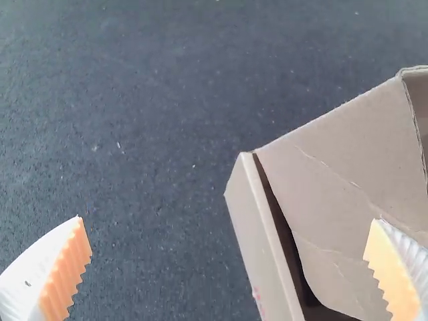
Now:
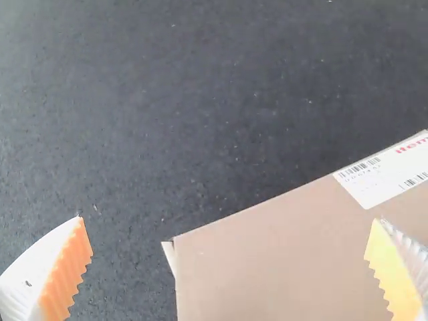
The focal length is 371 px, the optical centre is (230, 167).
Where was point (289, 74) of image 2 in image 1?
[322, 61]
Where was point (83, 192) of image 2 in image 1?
[105, 128]
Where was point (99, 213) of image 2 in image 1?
[122, 151]
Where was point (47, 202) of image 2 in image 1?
[60, 134]
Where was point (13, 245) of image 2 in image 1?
[6, 176]
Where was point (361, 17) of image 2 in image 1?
[383, 31]
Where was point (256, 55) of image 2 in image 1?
[294, 39]
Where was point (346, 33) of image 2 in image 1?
[370, 40]
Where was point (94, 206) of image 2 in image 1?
[117, 143]
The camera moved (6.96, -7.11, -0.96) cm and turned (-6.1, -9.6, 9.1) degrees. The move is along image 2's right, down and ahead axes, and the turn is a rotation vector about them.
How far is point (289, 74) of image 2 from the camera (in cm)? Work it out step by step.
Match in image 1: (322, 61)
Lens distortion: too large to triangulate
Estimated depth ≈ 30.8 cm
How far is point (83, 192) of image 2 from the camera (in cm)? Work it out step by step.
Match in image 1: (105, 128)
Lens distortion: too large to triangulate
Estimated depth ≈ 29.7 cm
